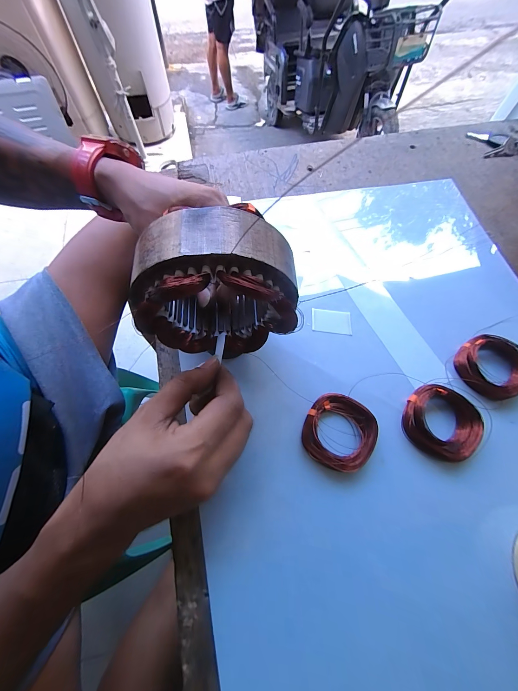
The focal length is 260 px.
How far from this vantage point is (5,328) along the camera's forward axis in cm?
40.6

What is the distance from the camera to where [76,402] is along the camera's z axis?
39.3cm

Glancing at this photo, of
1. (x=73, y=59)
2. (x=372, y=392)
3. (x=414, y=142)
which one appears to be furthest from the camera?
(x=73, y=59)

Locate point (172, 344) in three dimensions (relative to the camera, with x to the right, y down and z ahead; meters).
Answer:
(-0.072, -0.001, 0.217)

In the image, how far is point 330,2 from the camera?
175.6 centimetres

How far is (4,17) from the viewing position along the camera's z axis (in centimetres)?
121.9

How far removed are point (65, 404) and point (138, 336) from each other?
65.0 centimetres

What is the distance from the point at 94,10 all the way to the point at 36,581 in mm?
1857

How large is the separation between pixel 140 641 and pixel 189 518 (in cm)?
30.4

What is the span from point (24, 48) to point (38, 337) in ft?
5.761

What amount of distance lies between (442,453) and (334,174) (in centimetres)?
38.6

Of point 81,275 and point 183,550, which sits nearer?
point 183,550

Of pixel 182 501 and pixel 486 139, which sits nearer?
pixel 182 501

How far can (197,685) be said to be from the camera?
0.181 m

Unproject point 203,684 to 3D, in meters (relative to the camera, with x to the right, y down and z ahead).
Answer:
(-0.039, 0.233, 0.181)

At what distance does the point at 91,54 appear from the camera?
4.398ft

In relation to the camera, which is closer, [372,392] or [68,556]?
[68,556]

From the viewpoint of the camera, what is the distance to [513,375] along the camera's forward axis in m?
0.259

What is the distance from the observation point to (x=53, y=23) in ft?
4.218

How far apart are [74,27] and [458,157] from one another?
2.007 m

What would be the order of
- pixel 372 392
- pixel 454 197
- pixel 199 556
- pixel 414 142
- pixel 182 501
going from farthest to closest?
pixel 414 142 → pixel 454 197 → pixel 372 392 → pixel 199 556 → pixel 182 501

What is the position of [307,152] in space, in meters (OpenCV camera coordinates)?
(0.075, -0.301, 0.413)

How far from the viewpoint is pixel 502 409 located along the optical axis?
25.6cm
